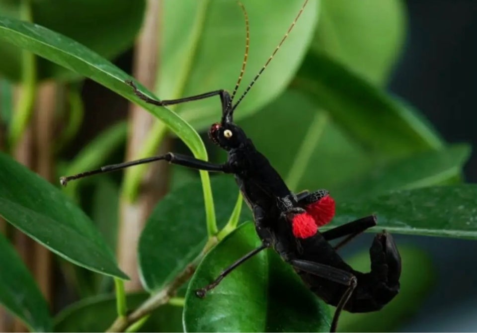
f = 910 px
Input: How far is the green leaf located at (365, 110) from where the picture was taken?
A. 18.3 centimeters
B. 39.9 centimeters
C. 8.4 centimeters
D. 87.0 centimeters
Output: A. 18.3 centimeters
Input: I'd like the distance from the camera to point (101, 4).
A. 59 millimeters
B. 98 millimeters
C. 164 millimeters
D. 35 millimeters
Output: C. 164 millimeters
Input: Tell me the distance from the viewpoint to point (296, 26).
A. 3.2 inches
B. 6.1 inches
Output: B. 6.1 inches
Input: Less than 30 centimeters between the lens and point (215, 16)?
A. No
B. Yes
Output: B. Yes
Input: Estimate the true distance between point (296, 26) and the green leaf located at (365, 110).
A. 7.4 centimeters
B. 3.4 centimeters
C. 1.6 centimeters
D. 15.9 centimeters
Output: B. 3.4 centimeters
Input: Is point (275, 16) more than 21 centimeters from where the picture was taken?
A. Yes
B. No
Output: B. No
